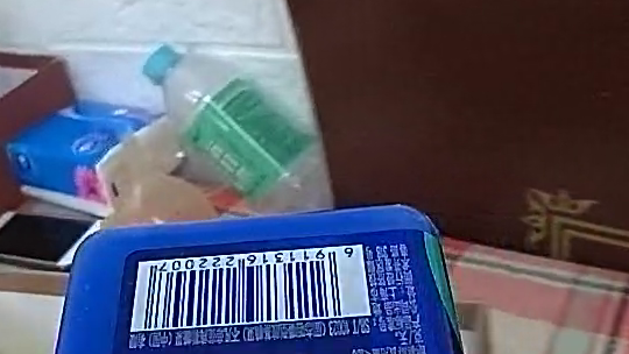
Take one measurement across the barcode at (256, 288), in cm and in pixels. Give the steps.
Actual size ≈ 3.2 cm
Edge pixels: (134, 298), (366, 280)
Apparent size = √((366 - 134)² + (298 - 280)²) = 233 px
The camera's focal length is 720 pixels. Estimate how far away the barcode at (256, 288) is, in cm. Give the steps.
Distance from the camera = focal length × actual size / apparent size = 720 × 3.2 / 233 = 9.9 cm
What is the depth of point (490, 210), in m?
0.455
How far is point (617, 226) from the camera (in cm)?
40.0
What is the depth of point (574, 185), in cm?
40.4
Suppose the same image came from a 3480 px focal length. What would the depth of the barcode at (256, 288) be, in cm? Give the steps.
Distance from the camera = focal length × actual size / apparent size = 3480 × 3.2 / 233 = 47.8 cm
